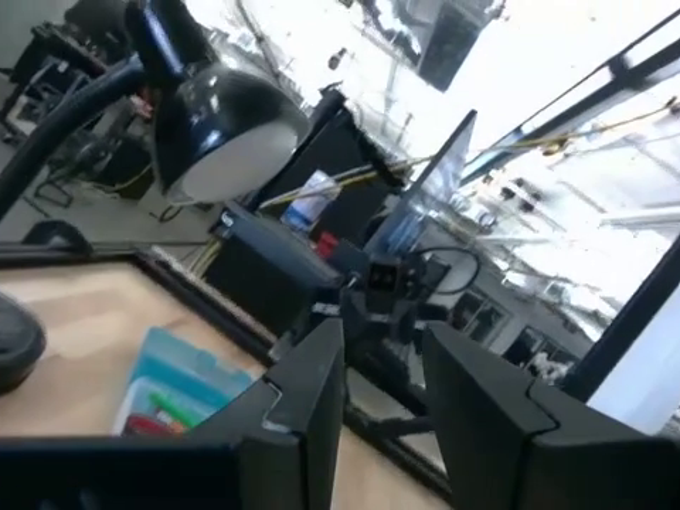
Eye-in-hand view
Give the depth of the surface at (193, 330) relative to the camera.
About 25.9 inches.
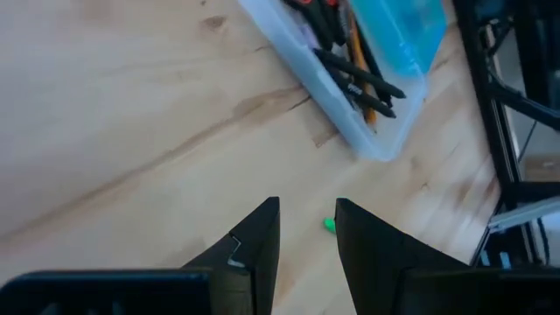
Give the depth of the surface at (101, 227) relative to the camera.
About 6.4 inches.
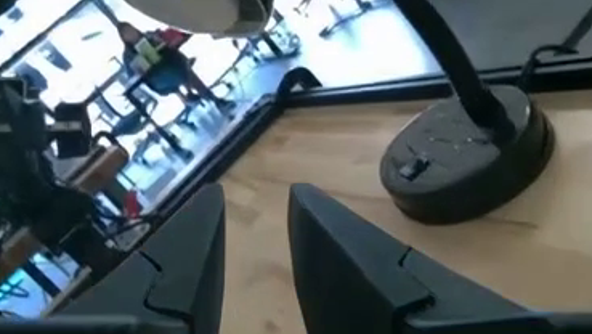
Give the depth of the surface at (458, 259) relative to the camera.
About 14.1 inches.
